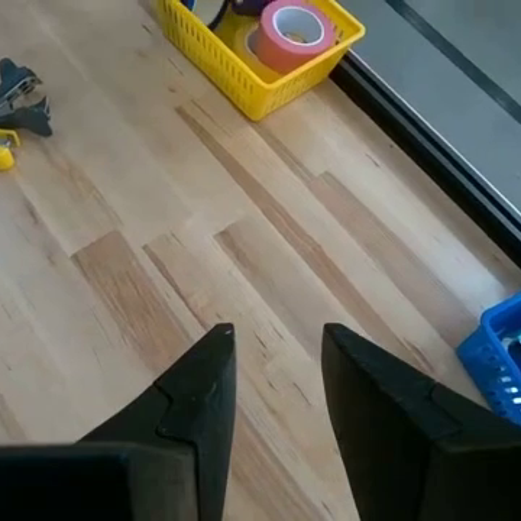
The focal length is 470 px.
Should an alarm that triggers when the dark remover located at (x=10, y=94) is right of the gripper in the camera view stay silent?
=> yes
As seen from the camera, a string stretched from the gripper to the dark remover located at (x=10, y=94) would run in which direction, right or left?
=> left
